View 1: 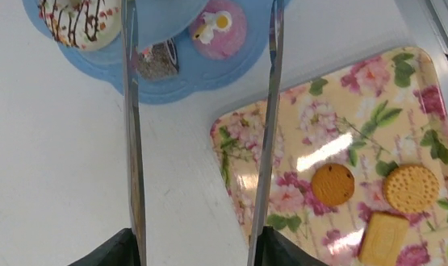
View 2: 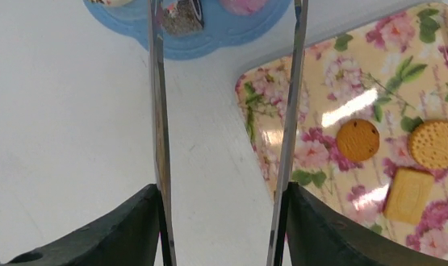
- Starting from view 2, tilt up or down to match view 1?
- up
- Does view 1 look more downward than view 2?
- no
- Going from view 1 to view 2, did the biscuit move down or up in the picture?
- up
